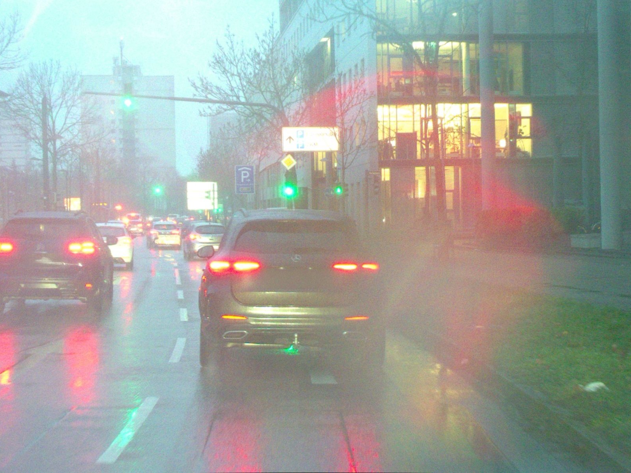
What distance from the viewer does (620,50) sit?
41.6 metres

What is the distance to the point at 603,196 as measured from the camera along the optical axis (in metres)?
51.5

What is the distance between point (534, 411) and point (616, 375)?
1234mm

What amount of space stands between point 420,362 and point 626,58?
30.8 m

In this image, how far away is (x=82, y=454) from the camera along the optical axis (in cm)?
898

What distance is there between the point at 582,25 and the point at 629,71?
3568 cm

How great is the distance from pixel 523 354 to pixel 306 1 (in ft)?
112

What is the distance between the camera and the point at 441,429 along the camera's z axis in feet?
40.9

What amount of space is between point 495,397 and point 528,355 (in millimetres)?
946

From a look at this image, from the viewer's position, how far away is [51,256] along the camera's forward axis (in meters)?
20.8

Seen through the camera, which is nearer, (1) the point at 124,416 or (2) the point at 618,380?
(1) the point at 124,416

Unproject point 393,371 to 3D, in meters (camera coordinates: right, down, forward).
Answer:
(0.72, 1.24, 12.51)

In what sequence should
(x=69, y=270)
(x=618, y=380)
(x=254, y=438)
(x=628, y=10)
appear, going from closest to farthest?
(x=618, y=380) → (x=254, y=438) → (x=69, y=270) → (x=628, y=10)

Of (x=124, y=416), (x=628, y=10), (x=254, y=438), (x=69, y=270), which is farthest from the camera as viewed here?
(x=628, y=10)

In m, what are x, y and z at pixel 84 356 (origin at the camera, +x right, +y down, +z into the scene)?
(-3.58, 1.85, 20.96)

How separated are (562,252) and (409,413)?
33692 mm

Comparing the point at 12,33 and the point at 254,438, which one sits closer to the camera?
the point at 254,438

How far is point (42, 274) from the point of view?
20732mm

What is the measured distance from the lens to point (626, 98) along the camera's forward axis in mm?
41457

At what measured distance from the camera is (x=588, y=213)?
44864mm

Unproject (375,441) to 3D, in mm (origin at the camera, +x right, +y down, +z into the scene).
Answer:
(550, 1875, 12425)

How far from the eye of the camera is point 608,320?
51.9 ft

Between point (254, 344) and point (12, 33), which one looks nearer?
point (254, 344)
